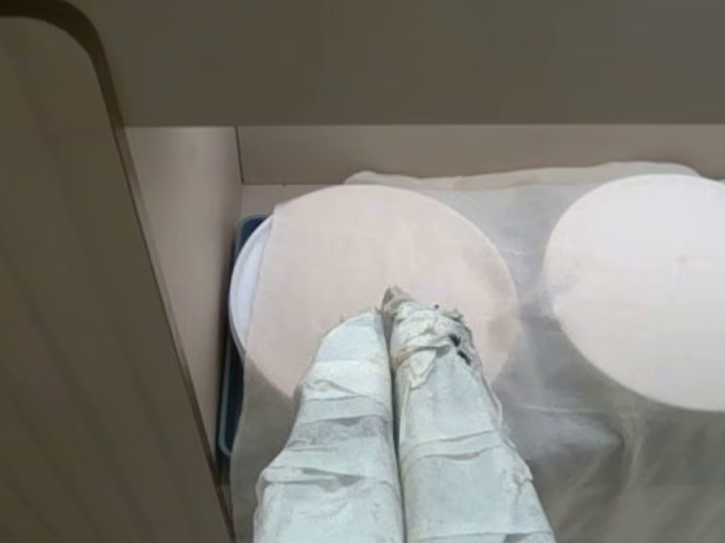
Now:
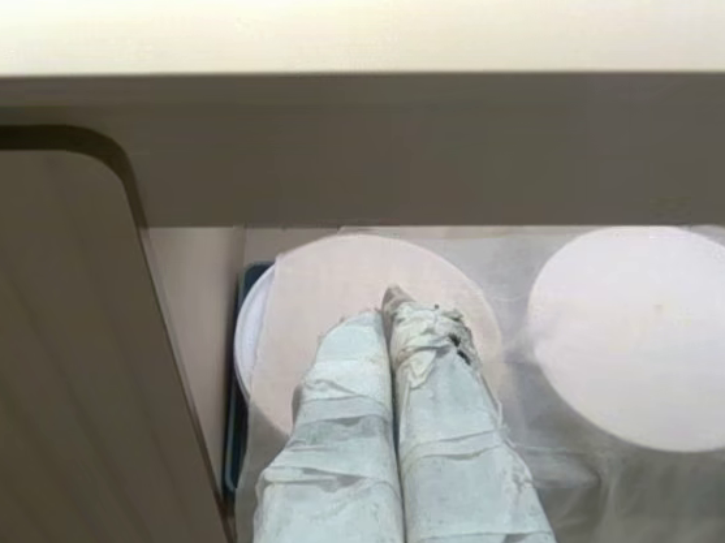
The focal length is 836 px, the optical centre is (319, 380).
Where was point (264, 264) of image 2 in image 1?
[261, 217]
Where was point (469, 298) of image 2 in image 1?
[481, 253]
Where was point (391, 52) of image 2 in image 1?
out of view
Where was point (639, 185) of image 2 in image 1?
[691, 66]
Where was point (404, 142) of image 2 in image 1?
[419, 5]
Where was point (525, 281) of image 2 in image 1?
[540, 233]
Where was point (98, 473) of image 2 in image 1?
[78, 430]
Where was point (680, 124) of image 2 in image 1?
out of view
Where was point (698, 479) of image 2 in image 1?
out of view
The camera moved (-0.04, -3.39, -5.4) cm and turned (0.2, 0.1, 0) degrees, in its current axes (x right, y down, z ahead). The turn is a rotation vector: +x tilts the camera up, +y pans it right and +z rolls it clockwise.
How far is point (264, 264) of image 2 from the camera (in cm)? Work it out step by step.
Same point in image 1: (261, 217)
Lens distortion: small
Corrected for the turn = (261, 217) rotated by (-0.2, -0.1, 0) degrees = (260, 220)
Parallax in y = 220 - 264 = -44 px
Pixels from centre = 220 - 380 = -160 px
Depth = (focal length * move down - pixels from centre * move ahead) / parallax = (836 * (-3.39) - (-160) * (-5.4)) / (-44) = (-2834.04 - 864) / (-44) = -3698.04 / (-44) = 84.0 cm
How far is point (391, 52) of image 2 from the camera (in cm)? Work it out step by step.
Same point in image 1: out of view, so can't triangulate
Depth ~ 32.6 cm
